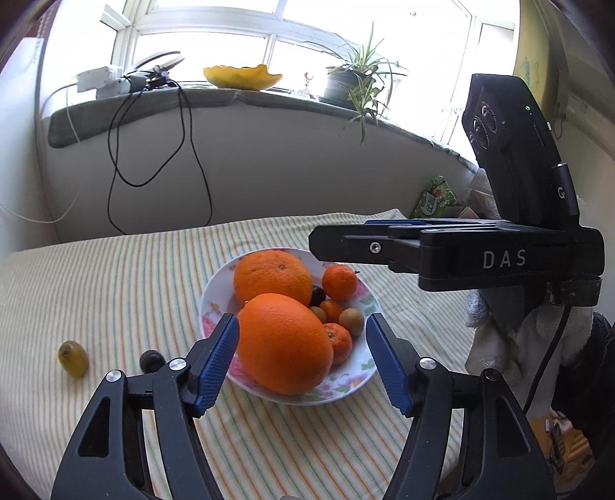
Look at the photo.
| point (439, 307) distance to camera | 11.7 inches |
| 3D dist point (309, 308) to point (179, 242) | 7.7 inches |
| depth order point (330, 269) vs point (346, 200) - farther | point (346, 200) |
